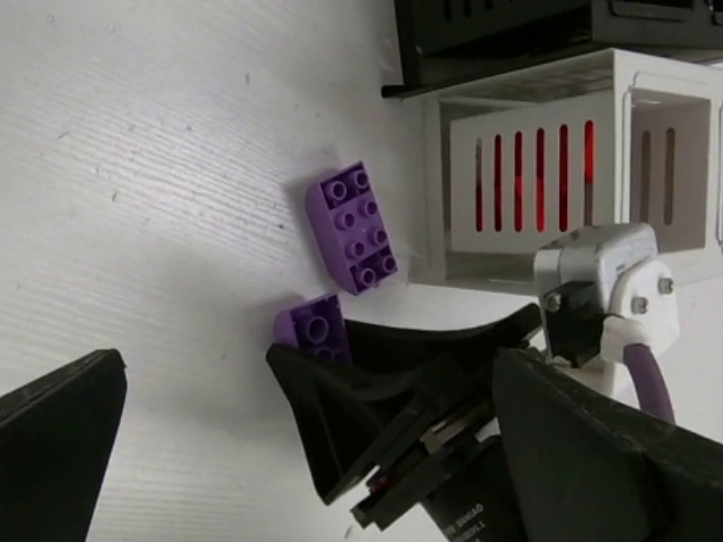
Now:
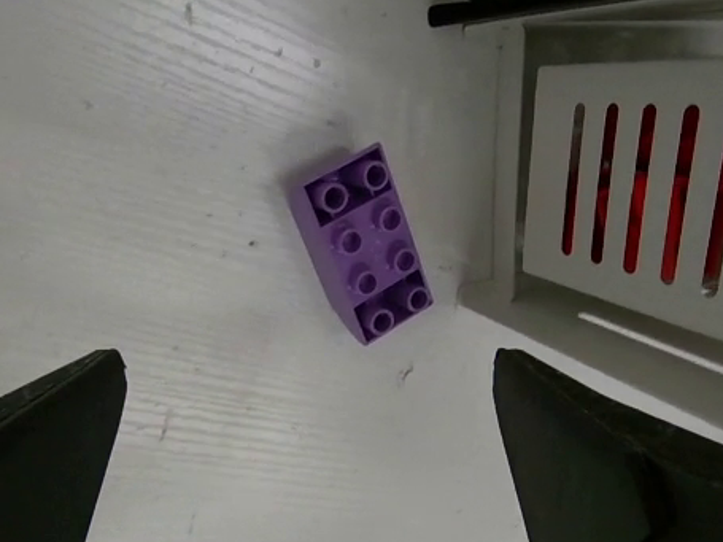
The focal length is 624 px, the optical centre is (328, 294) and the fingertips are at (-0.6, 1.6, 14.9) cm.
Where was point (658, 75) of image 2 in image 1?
[520, 113]
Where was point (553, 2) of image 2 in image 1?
[454, 81]
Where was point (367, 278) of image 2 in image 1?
[359, 245]
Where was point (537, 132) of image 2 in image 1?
[453, 161]
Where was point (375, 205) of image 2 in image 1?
[361, 199]
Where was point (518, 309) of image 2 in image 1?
[450, 281]
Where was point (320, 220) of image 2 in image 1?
[329, 205]
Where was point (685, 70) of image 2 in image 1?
[534, 108]
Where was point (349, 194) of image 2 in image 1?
[346, 190]
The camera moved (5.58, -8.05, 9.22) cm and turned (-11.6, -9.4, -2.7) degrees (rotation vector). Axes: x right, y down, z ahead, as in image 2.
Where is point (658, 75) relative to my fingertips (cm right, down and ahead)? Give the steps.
Same point in image 1: (520, 113)
Lens distortion: small
With the camera's turn undone = (520, 113) rotated by (11.6, 9.4, 2.7) degrees = (676, -41)
Disparity in y = -41 - 75 = -116 px
Pixels from centre = -41 - 294 = -335 px
Depth = (focal length * move down - pixels from centre * move ahead) / disparity = (624 * (-8.05) - (-335) * 9.22) / (-116) = (-5023.2 - (-3088.7)) / (-116) = -1934.5 / (-116) = 16.7 cm
Right of the camera = (x - centre x) * depth / focal length = (658 - 328) * 16.7 / 624 = 8.8 cm
Down from the camera = (y - centre y) * depth / focal length = (75 - 294) * 16.7 / 624 = -5.9 cm
Offset = (right, down, depth) - fingertips = (8.8, -5.9, 16.7) - (-0.6, 1.6, 14.9) = (9.4, -7.5, 1.8) cm
Would closing now pinch that exact spot? no
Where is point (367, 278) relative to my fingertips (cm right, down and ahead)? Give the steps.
Same point in image 1: (359, 245)
Lens distortion: small
With the camera's turn undone = (359, 245) rotated by (11.6, 9.4, 2.7) degrees = (472, 115)
Disparity in y = 115 - 278 = -163 px
Pixels from centre = 115 - 294 = -179 px
Depth = (focal length * move down - pixels from centre * move ahead) / disparity = (624 * (-8.05) - (-179) * 9.22) / (-163) = (-5023.2 - (-1650.38)) / (-163) = -3372.82 / (-163) = 20.7 cm
Right of the camera = (x - centre x) * depth / focal length = (367 - 328) * 20.7 / 624 = 1.3 cm
Down from the camera = (y - centre y) * depth / focal length = (278 - 294) * 20.7 / 624 = -0.5 cm
Offset = (right, down, depth) - fingertips = (1.3, -0.5, 20.7) - (-0.6, 1.6, 14.9) = (1.9, -2.1, 5.8) cm
Would closing now pinch that exact spot? no
